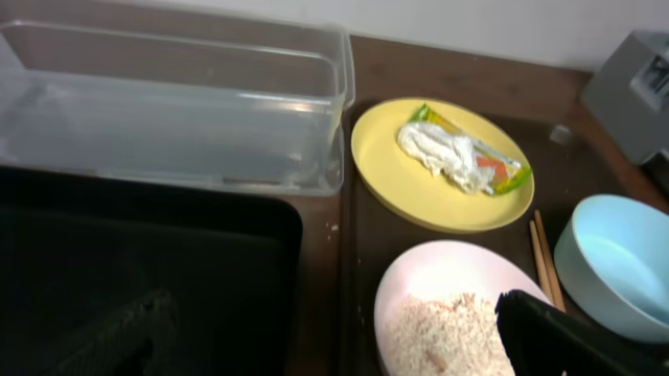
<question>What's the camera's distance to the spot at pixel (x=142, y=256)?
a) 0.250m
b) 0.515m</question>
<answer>a) 0.250m</answer>
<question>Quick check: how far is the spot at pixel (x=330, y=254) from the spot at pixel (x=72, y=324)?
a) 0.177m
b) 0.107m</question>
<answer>a) 0.177m</answer>
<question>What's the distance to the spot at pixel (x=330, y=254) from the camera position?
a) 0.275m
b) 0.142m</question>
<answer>a) 0.275m</answer>
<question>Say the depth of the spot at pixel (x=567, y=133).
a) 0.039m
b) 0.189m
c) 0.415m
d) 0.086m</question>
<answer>c) 0.415m</answer>
